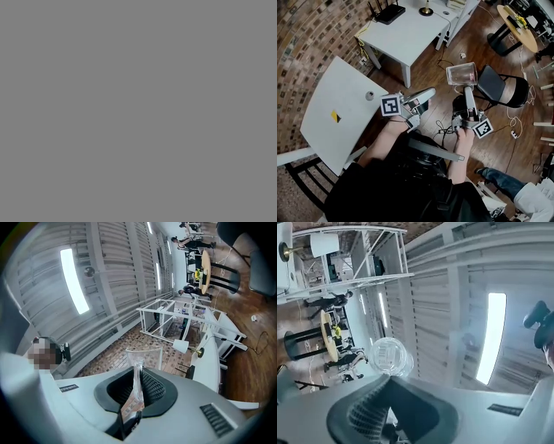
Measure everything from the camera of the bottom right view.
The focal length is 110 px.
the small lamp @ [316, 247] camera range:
40.9 centimeters
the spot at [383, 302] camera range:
455.7 centimeters
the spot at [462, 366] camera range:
279.5 centimeters
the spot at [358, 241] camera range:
109.5 centimeters
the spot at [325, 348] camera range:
183.0 centimeters
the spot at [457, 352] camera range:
239.4 centimeters
